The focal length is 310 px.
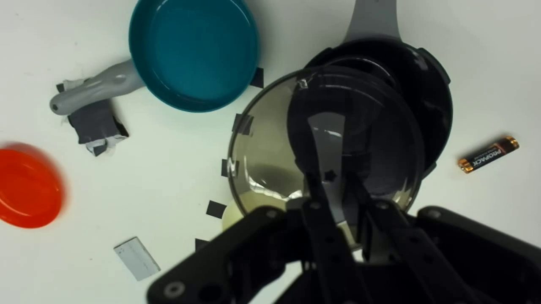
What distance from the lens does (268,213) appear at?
0.120 m

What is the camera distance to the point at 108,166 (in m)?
0.336

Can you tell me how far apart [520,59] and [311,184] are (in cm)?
24.4

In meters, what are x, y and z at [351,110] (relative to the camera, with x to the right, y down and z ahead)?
(0.045, -0.024, 0.173)

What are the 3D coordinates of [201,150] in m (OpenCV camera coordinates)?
(-0.072, -0.002, 0.321)

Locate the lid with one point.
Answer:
(262, 169)

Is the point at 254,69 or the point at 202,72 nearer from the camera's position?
the point at 254,69

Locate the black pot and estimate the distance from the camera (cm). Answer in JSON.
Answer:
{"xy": [435, 101], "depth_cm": 20.1}

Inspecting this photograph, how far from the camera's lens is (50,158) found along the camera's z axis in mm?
338

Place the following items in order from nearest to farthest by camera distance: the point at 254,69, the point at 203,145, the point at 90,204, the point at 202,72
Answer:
1. the point at 254,69
2. the point at 202,72
3. the point at 203,145
4. the point at 90,204

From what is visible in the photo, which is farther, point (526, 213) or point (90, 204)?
point (90, 204)

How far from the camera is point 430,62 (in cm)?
19.1

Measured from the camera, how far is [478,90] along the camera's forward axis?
276mm

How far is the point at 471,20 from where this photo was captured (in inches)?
10.25

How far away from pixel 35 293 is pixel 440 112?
505 mm

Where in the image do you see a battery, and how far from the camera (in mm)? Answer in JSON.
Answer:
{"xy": [488, 153], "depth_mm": 282}

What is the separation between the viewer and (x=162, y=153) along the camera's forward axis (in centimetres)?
32.5

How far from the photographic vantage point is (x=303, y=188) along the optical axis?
18.0 centimetres

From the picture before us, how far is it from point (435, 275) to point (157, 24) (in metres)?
0.288

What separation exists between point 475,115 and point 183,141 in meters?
0.279
